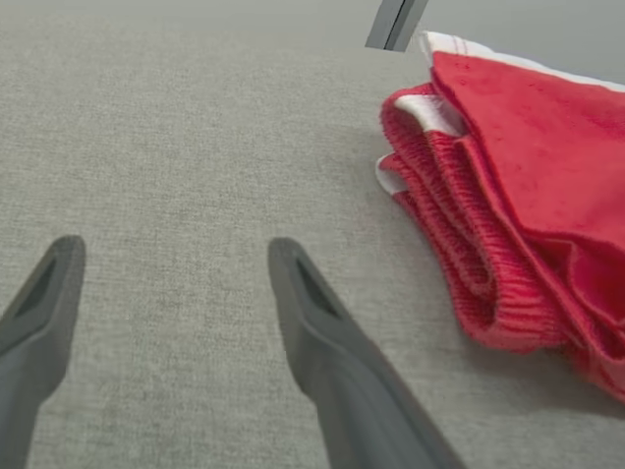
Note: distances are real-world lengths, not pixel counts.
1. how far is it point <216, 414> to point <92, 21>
12.4 inches.
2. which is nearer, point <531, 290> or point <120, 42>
Point <531, 290>.
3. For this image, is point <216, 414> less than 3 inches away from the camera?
No.
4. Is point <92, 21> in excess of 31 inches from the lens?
No.
